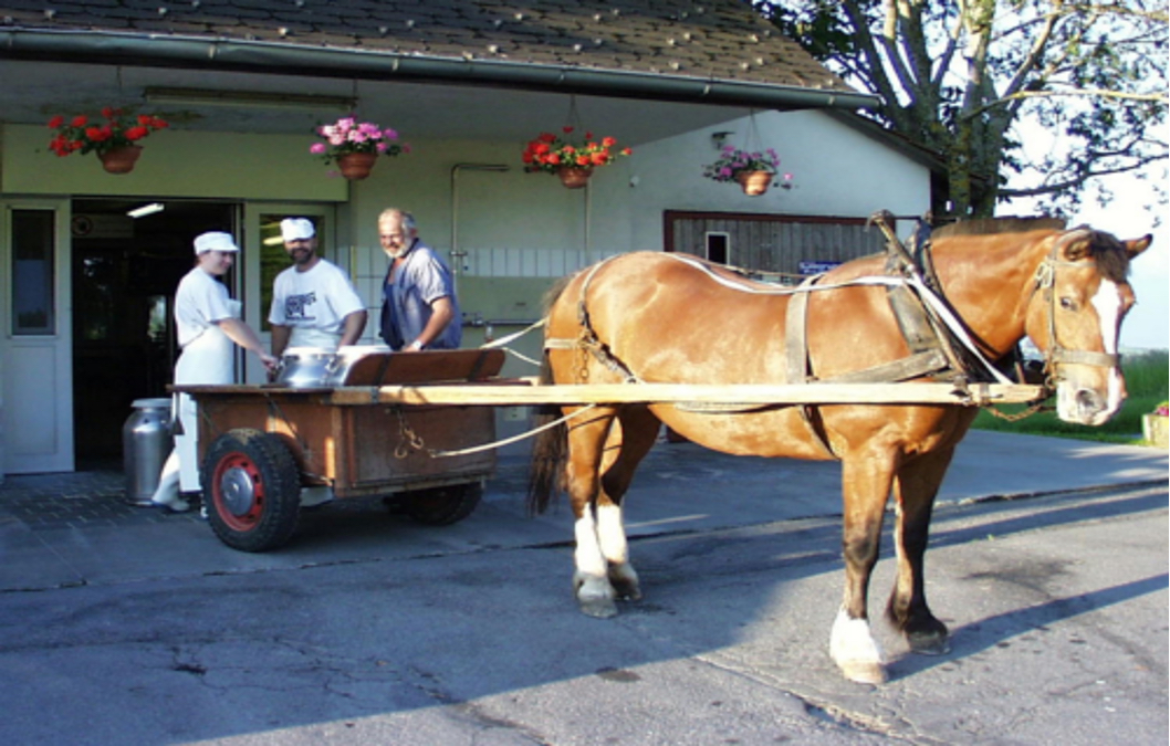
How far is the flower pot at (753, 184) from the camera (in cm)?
1130.1
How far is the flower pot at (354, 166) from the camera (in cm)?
921.9
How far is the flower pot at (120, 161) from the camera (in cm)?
873.4
